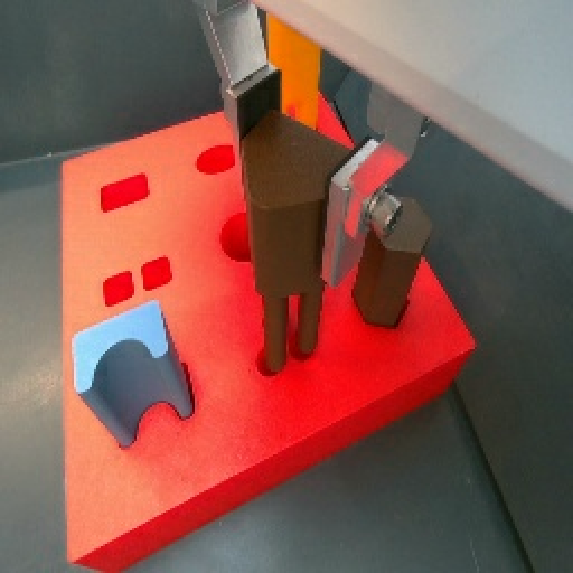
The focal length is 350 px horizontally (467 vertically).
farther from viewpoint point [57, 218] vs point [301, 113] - Point [57, 218].
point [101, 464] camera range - 17.6 centimetres.
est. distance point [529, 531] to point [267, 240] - 19.7 centimetres.
